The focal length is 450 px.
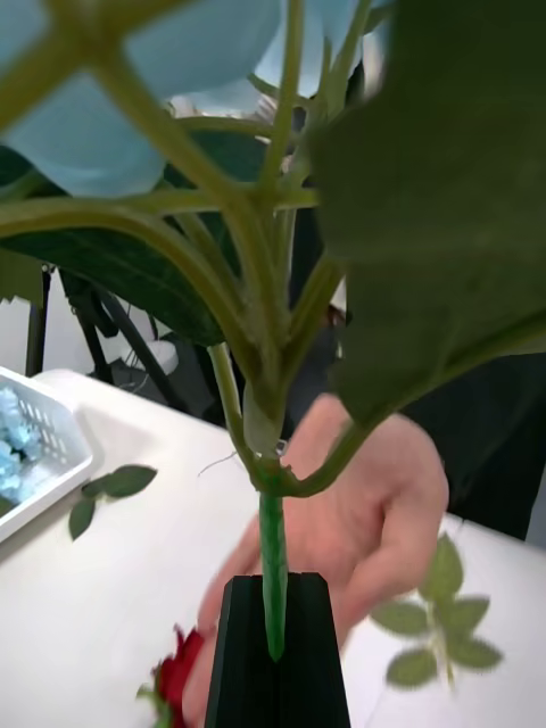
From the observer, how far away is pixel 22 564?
0.53 metres

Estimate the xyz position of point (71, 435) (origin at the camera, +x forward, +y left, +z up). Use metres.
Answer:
(0.638, 0.281, -0.100)

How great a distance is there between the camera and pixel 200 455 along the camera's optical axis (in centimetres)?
66.4

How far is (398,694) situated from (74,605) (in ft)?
1.10

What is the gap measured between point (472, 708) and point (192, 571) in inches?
11.26

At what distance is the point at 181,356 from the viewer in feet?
8.78

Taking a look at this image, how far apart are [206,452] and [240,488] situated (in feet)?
0.33

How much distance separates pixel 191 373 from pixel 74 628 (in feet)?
6.68

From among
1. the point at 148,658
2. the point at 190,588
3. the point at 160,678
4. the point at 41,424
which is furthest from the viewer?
the point at 41,424

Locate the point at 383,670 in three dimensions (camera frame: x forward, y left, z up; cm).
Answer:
(37.7, -9.9, -26.0)

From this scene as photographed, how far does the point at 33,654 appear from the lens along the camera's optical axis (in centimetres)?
43.4

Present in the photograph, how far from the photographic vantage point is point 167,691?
13.24 inches

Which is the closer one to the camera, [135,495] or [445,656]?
[445,656]

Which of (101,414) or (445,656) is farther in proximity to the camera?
(101,414)

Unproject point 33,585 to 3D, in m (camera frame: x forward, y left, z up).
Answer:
(0.504, 0.266, -0.251)

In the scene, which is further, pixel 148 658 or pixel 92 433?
pixel 92 433

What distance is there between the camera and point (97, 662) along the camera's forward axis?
419mm

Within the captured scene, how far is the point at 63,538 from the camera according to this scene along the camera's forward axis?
1.835ft

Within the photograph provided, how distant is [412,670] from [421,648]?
0.067ft

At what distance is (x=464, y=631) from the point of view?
392mm

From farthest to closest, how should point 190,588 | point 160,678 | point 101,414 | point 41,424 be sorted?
1. point 101,414
2. point 41,424
3. point 190,588
4. point 160,678

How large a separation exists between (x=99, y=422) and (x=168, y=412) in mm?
124

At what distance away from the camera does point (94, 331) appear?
1.37 metres
